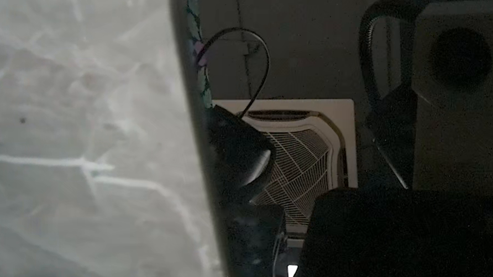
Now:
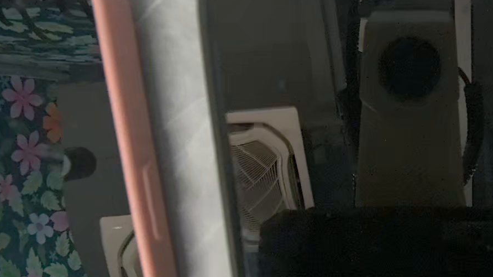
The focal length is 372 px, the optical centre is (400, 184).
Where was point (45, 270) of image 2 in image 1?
out of view
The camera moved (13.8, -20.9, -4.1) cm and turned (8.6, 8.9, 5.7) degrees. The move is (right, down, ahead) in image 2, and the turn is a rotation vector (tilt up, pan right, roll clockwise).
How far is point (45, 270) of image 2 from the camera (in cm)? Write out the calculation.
In image 1: out of view, so can't triangulate
Depth by eye ≈ 9.5 cm
